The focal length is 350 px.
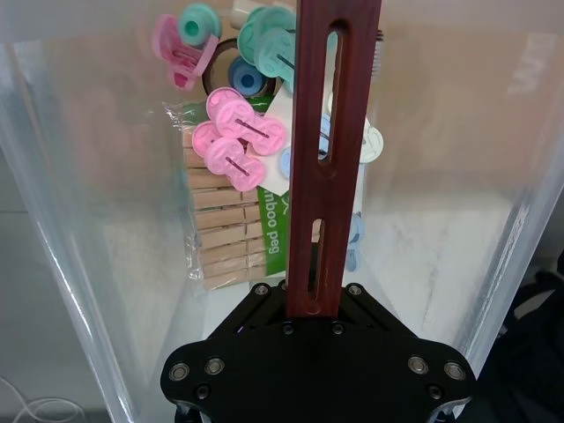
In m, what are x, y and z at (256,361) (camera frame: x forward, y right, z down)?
(0.112, -0.008, 0.049)

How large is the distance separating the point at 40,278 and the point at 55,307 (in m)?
0.112

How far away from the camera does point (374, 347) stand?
11.6 centimetres

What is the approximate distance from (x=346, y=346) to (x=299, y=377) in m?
0.020

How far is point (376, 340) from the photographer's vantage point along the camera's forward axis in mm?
119

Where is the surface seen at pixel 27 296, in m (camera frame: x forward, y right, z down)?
(1.050, -0.775, 0.259)

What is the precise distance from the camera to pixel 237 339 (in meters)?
0.120

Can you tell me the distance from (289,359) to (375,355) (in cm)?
2.8

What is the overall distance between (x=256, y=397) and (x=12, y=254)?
115.8 cm

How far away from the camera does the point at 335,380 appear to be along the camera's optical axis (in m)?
0.105

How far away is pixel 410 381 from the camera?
0.344 ft

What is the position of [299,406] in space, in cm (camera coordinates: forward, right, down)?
(9.8, 0.5, 5.6)

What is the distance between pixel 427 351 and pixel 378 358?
18 millimetres

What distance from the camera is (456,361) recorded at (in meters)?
0.111

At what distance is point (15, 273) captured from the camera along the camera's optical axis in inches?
39.69

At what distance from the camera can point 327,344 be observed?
117mm

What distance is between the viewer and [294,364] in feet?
0.362
